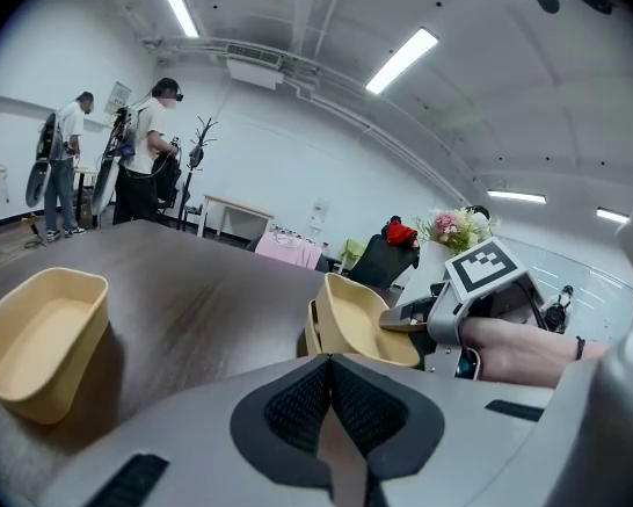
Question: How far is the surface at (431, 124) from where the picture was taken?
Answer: 274 cm.

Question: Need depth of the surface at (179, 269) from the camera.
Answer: 29 cm.

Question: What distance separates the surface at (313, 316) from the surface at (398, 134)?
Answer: 400 cm.

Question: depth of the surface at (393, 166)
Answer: 326 cm.

